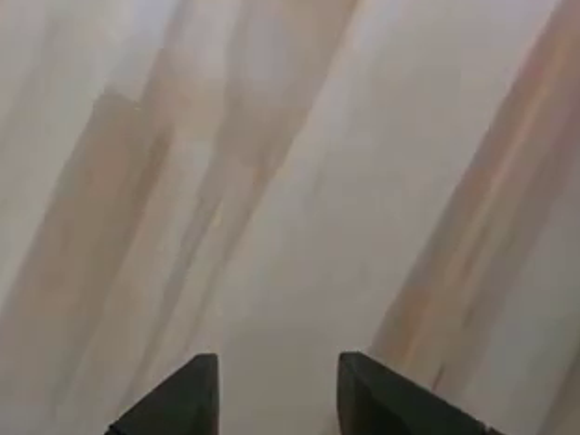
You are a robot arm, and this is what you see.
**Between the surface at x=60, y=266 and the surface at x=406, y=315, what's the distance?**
Approx. 0.089 m.

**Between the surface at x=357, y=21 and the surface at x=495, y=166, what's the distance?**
Approx. 0.052 m.

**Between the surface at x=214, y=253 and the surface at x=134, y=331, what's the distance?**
Approx. 0.027 m.

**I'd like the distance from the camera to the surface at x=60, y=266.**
Approx. 0.133 m.

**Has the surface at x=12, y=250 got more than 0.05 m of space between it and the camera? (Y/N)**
Y.

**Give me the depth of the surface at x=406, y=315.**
Approx. 0.161 m.

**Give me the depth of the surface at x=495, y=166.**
Approx. 0.161 m.

